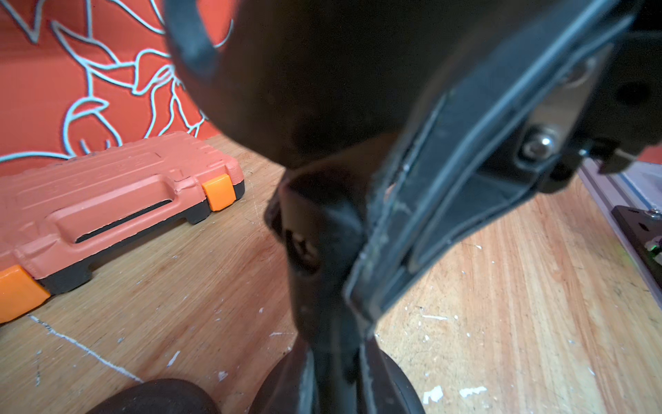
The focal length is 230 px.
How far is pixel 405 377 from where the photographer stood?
0.551 feet

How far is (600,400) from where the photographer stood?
0.524ft

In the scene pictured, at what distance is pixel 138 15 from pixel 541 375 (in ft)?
2.275

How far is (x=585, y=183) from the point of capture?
1.251ft

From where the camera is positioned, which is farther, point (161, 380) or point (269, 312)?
point (269, 312)

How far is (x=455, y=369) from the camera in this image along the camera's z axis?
174 millimetres

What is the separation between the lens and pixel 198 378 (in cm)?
17.1

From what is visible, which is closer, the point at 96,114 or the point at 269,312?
the point at 269,312

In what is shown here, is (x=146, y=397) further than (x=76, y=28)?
No

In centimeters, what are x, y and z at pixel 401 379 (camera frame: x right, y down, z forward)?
(4.7, 11.8, 16.3)

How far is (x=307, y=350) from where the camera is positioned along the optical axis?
7.4cm

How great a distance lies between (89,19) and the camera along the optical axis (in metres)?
0.355

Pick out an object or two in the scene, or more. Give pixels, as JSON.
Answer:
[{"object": "short black stub", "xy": [314, 233]}]

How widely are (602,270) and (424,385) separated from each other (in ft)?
0.781

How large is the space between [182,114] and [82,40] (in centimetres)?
17.3

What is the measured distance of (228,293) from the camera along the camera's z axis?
224 millimetres

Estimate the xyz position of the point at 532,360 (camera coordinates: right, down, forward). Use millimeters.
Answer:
(152, 116, 179)

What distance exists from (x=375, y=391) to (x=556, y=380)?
0.200 meters
